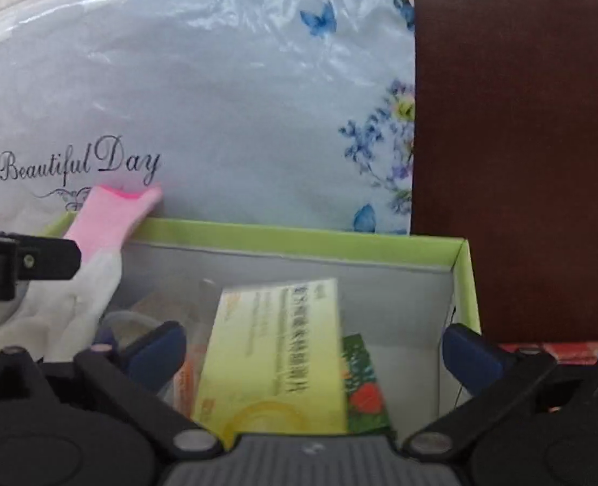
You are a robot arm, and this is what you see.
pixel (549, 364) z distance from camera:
3.0 inches
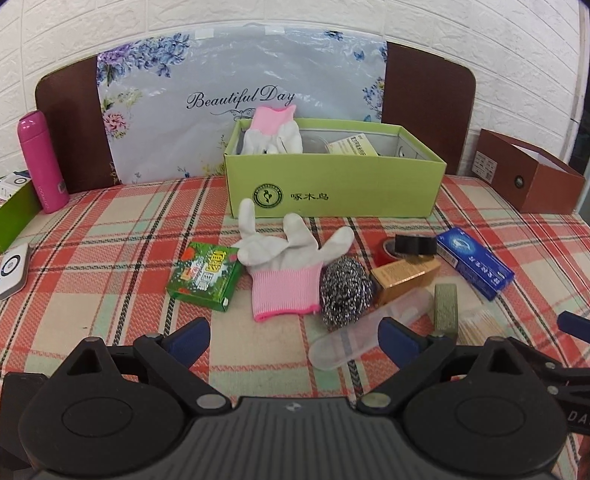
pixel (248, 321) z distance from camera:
9.3 inches
